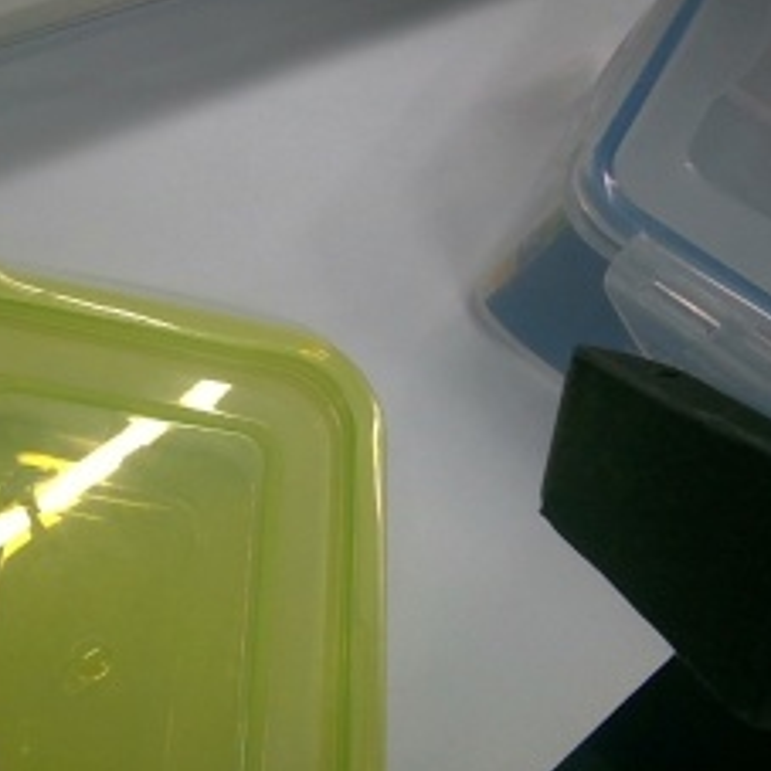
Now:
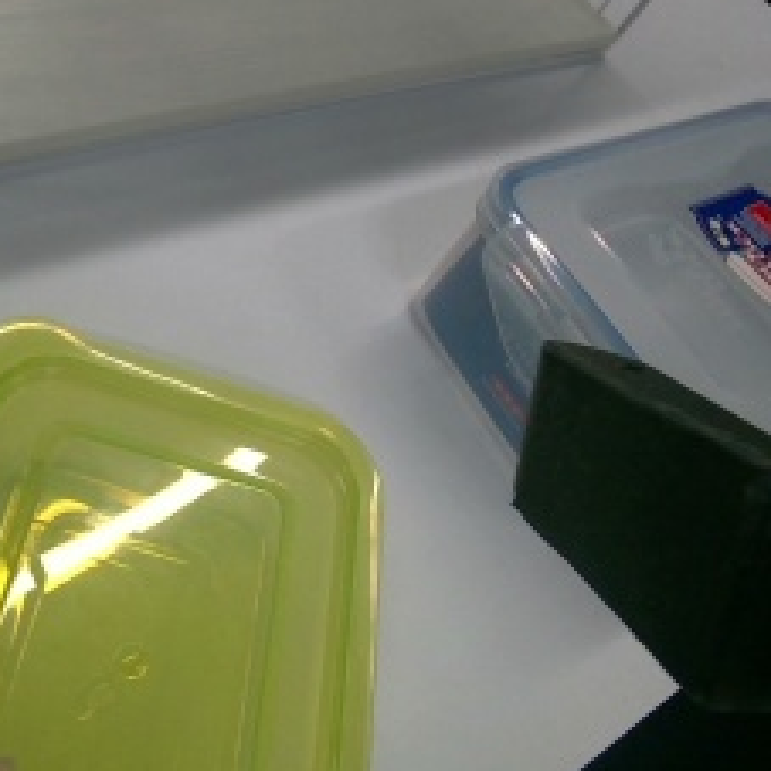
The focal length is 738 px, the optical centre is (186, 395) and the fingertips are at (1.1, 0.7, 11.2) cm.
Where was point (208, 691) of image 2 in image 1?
[197, 659]
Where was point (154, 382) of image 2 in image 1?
[100, 316]
